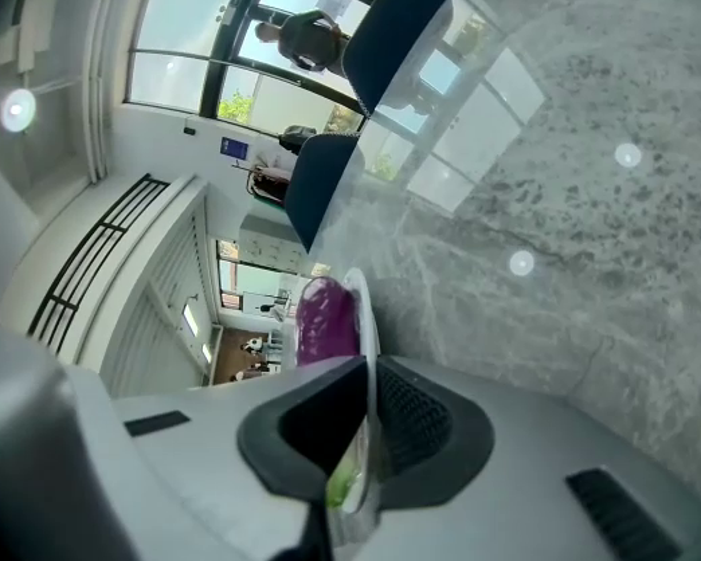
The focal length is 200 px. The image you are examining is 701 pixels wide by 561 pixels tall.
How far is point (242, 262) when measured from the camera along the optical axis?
472.9 cm

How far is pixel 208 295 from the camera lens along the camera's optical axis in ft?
17.64

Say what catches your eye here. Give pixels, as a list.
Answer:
- eggplant (326, 318)

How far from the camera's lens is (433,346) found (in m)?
0.10

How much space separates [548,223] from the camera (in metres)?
0.05

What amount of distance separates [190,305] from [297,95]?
441.3 cm

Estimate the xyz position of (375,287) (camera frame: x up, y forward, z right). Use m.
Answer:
(-0.006, 0.169, 0.021)

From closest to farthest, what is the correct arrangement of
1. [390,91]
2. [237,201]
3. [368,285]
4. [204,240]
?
[368,285], [390,91], [237,201], [204,240]

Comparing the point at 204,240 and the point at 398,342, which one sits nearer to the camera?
the point at 398,342

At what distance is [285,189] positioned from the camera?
2814 mm

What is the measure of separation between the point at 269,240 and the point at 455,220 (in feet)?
13.17

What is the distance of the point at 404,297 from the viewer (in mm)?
133

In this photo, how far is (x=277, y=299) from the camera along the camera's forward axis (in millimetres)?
5409

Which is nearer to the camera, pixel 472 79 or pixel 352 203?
pixel 472 79

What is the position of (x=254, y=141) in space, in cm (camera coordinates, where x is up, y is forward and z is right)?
(201.3, 250.3, -148.6)

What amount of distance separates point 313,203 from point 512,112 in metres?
0.55

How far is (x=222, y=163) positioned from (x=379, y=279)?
12.993 feet

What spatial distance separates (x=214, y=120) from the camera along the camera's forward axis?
2.38 metres
